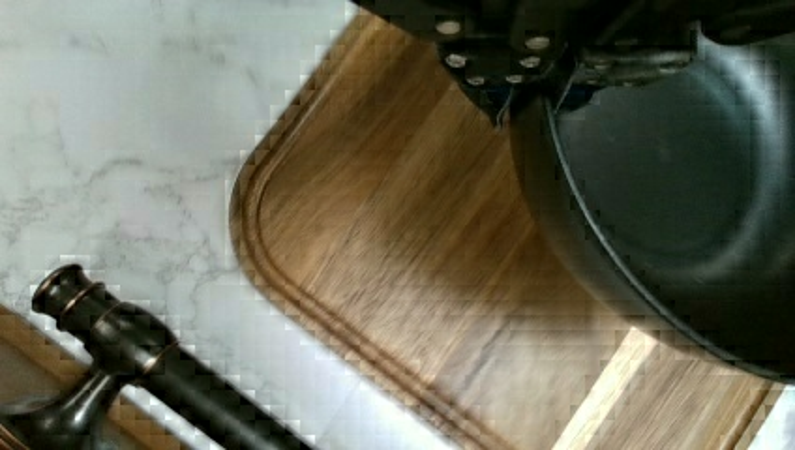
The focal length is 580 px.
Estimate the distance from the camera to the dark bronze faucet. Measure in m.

0.227

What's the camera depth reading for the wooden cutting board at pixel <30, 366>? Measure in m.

0.277

